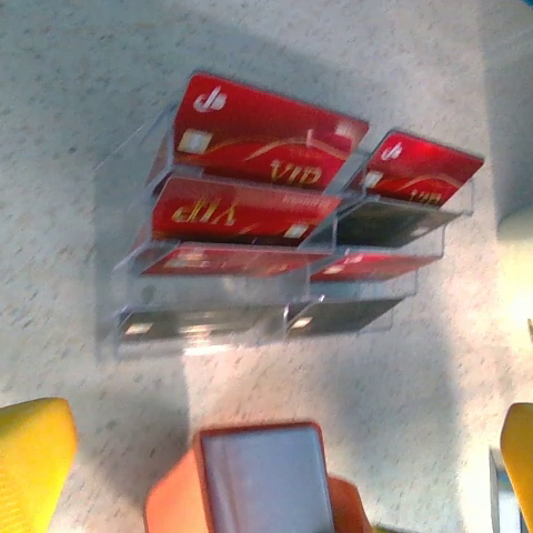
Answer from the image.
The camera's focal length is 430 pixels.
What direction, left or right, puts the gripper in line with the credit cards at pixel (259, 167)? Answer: left
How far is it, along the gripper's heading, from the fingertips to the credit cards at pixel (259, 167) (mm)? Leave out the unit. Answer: 115
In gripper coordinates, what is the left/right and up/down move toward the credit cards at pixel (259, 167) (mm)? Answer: left: 13; up: 27
